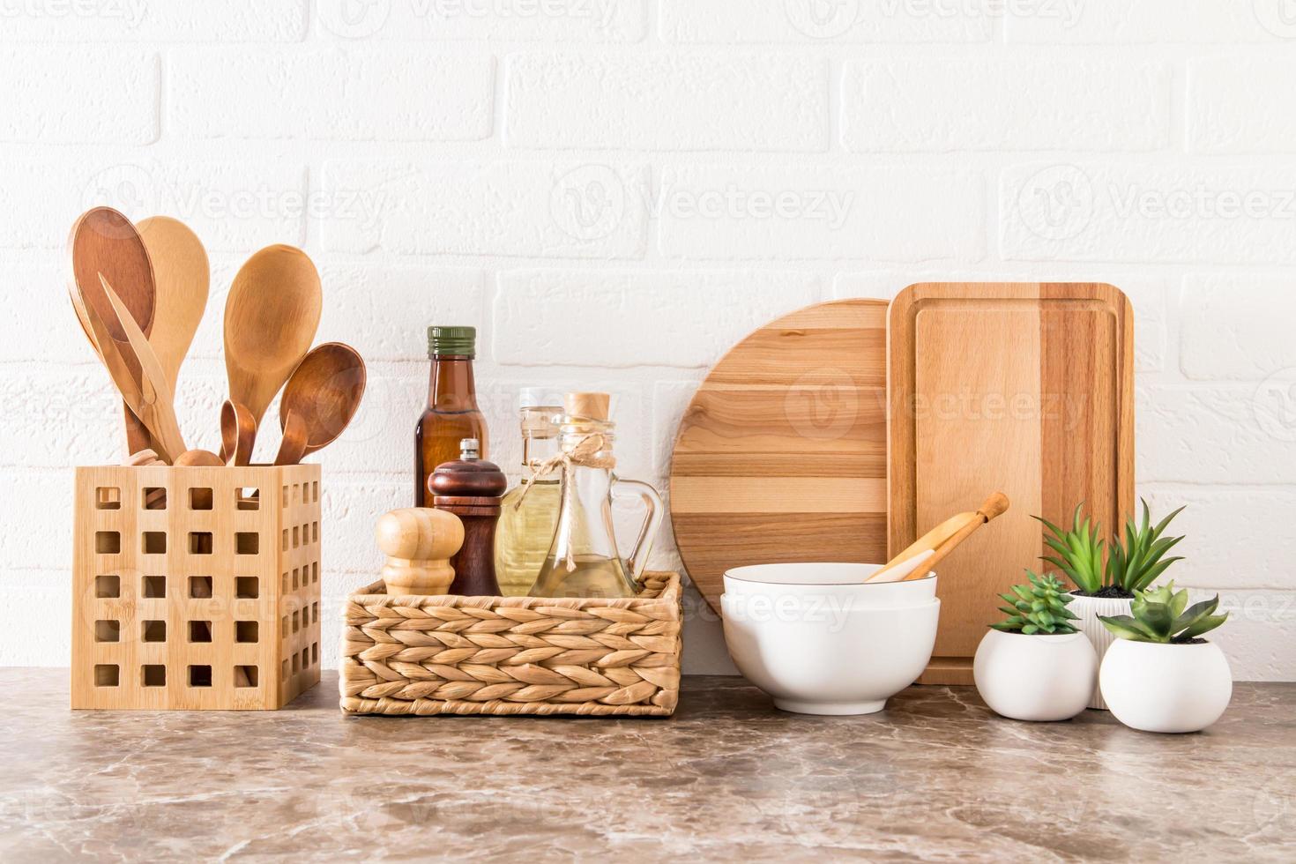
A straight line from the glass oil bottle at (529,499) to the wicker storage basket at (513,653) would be 12.9 centimeters long.
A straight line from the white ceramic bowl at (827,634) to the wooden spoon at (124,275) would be 54.1 centimeters long.
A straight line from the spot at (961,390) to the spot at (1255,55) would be 34.9 centimeters long.
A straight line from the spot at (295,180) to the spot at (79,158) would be 17.1 centimeters long.
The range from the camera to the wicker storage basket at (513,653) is 100.7 centimeters.
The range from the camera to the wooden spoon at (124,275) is 106.5 centimeters.
